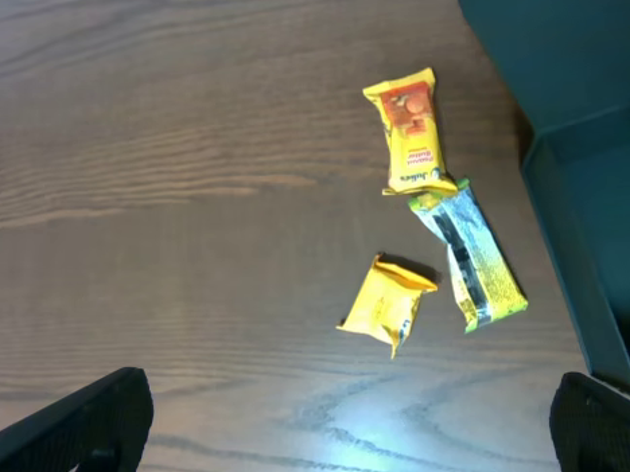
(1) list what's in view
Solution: three small wrapped packets, dark teal box, wood-grain surface, black gripper tips
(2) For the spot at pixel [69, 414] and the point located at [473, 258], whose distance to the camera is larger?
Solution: the point located at [473, 258]
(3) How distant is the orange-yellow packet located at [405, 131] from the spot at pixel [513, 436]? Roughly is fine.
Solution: 0.27 m
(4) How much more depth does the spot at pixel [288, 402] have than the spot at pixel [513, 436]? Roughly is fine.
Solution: 0.06 m
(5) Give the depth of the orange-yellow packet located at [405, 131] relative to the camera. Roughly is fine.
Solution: 0.37 m
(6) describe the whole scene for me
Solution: The camera looks down on a dark wood-grain surface with three small, shiny wrapped packets lying right of center. Two are mostly yellow and one is blue and yellow. A dark teal open container sits along the right side, and black gripper tips show in the bottom corners.
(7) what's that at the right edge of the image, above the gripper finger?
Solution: It's part of an open dark teal box or tray.
